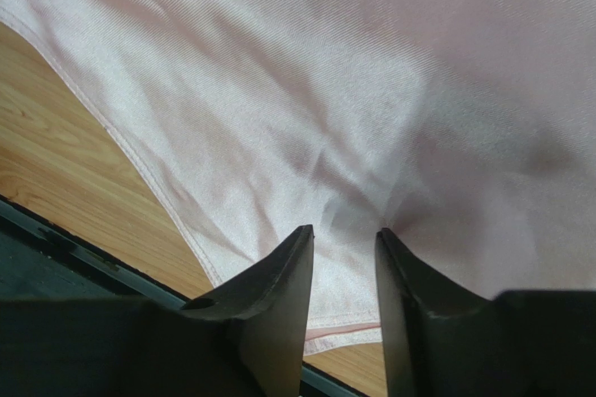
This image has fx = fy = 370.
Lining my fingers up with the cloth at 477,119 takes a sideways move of forty-five millimetres to the right.
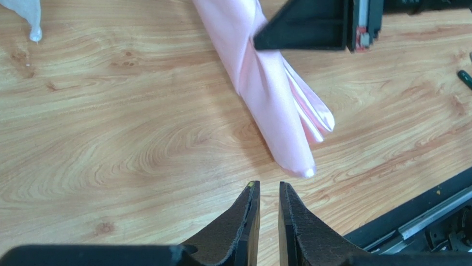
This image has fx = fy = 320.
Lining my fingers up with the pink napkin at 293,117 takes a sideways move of twenty-two millimetres to the right.
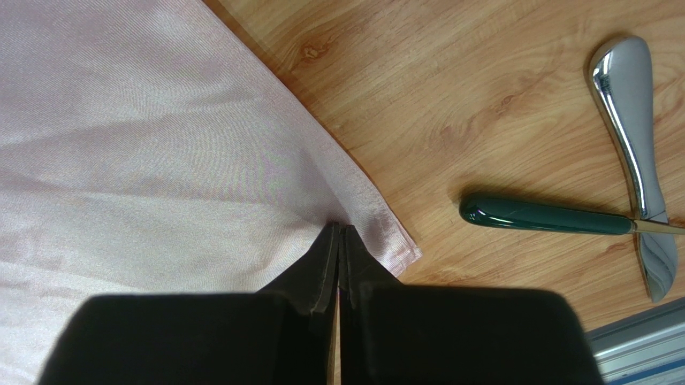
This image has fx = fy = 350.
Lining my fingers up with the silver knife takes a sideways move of ninety-five millimetres to the right.
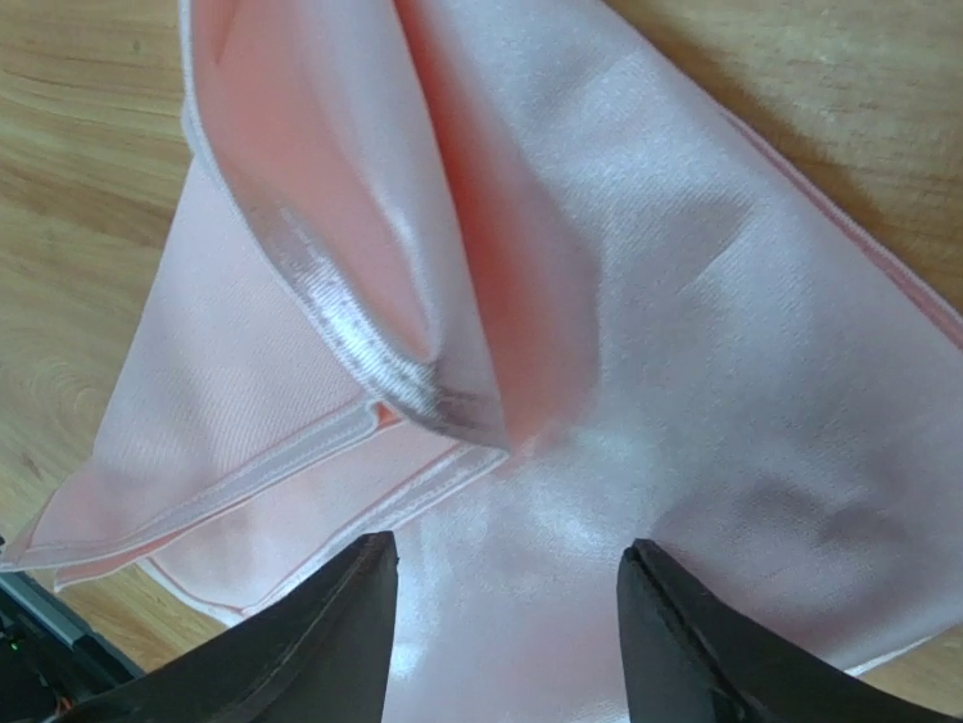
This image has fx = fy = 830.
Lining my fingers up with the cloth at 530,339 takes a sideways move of five millimetres to the right.
